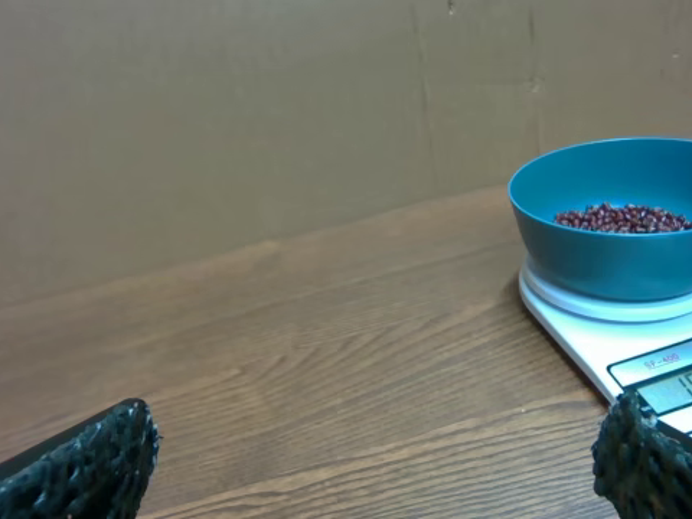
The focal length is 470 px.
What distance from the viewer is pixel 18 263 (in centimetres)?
61.5

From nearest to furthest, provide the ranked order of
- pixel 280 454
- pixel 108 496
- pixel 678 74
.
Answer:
pixel 108 496
pixel 280 454
pixel 678 74

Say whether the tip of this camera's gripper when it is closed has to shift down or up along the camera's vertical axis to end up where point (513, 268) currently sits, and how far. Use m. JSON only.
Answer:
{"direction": "up", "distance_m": 0.025}

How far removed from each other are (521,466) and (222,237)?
1.548 feet

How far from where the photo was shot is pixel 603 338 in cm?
29.8

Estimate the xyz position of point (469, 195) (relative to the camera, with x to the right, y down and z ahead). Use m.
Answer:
(0.163, -0.085, 0.607)

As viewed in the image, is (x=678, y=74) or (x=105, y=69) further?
(x=678, y=74)

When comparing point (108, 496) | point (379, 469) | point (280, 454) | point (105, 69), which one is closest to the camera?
point (108, 496)

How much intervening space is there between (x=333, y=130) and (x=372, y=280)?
21.1 centimetres

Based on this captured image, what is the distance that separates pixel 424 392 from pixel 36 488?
28.4cm

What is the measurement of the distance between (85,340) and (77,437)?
491 mm

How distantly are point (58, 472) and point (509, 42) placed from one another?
61.3cm

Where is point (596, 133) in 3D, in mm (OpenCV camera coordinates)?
(342, -173, 611)

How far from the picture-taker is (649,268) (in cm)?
26.6

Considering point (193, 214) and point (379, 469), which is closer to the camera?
point (379, 469)

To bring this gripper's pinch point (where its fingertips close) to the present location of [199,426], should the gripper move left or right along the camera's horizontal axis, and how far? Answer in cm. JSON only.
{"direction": "left", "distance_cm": 11.5}

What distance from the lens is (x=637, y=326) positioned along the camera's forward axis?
297 millimetres

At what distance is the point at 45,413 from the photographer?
41.5cm

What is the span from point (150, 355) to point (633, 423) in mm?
444

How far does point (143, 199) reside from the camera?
0.595 m

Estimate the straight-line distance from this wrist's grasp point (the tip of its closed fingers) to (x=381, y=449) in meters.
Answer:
0.219

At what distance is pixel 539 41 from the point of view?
0.554m

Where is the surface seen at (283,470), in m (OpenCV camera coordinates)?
(-0.039, 0.135, 0.301)

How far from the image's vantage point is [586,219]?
1.238 feet

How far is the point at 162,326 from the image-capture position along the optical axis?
19.49 inches

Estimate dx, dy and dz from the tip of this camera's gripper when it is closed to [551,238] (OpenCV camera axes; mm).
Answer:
(126, -48, 199)

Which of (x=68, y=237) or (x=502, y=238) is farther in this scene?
(x=68, y=237)
